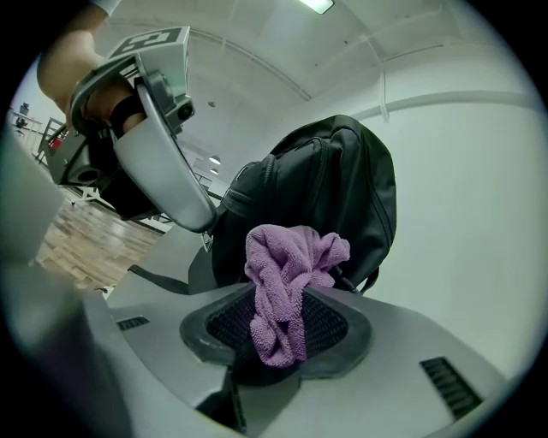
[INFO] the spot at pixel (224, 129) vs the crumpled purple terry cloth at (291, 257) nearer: the crumpled purple terry cloth at (291, 257)
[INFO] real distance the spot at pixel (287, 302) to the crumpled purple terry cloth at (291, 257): 3.5 centimetres
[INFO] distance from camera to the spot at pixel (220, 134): 356.9 centimetres
